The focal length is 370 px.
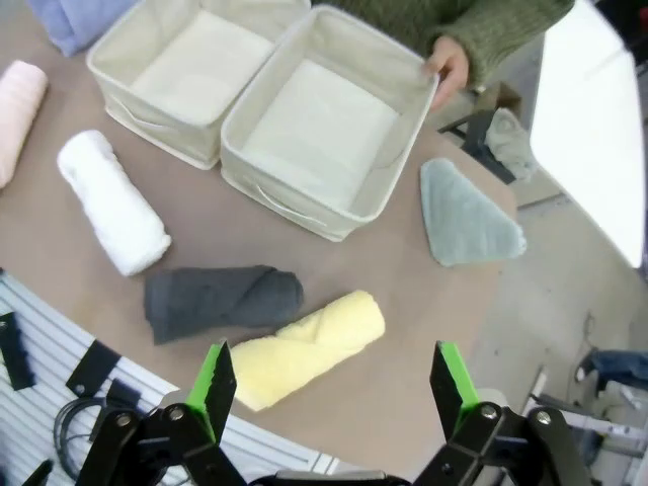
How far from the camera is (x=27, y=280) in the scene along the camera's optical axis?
43.0cm

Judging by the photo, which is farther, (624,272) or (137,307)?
(624,272)

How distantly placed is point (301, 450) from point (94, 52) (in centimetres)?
75.9

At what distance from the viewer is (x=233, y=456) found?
613 mm

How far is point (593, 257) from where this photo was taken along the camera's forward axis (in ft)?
6.71

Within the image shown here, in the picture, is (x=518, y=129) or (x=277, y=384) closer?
(x=277, y=384)

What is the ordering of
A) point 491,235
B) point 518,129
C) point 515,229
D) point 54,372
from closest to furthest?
point 515,229
point 491,235
point 54,372
point 518,129

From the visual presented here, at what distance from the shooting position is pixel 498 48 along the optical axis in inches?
19.30

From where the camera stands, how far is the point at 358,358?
1.832ft

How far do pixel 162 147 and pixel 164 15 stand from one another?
22.0 cm

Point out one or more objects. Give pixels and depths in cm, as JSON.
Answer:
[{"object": "yellow roll", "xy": [304, 350], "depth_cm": 45.8}, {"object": "dark grey roll", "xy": [223, 301], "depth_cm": 44.4}]

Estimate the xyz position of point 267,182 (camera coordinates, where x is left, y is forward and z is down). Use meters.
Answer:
(0.070, 0.448, -0.085)

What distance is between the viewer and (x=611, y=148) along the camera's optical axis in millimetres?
883

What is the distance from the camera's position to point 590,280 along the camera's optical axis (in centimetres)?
200.6

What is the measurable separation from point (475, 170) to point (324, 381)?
18.79 inches

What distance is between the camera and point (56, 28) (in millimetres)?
407

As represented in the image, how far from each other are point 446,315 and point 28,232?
0.70m

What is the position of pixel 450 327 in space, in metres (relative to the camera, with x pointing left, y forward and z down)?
(-0.219, 0.609, 0.133)
